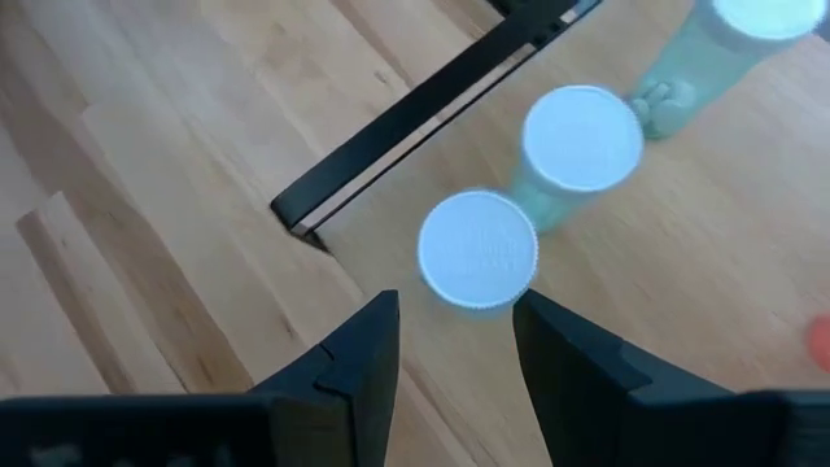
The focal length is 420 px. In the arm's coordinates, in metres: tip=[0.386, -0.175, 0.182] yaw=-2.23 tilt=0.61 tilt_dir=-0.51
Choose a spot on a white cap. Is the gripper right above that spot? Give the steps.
White cap: at (477, 249)
Where the gripper would land: (463, 305)
Offset right in the picture ≈ 0.003 m
Offset up in the picture ≈ 0.010 m
Picture right, in the arm's axes = (cos(yaw), sin(yaw)) = (cos(-2.23), sin(-2.23)) = (-0.612, -0.790)
Picture up, in the arm's axes = (-sin(yaw), cos(yaw)) = (0.790, -0.612)
Move = offset right * picture right + offset up * picture up = 0.003 * (-0.612, -0.790) + 0.010 * (0.790, -0.612) = (0.006, -0.008) m
New position = tip + move = (0.386, -0.175) + (0.006, -0.008) = (0.392, -0.183) m
Distance to move = sqrt(0.006^2 + (-0.008)^2) = 0.010 m
Lined up (within 0.02 m)? 0.010 < 0.02, so yes
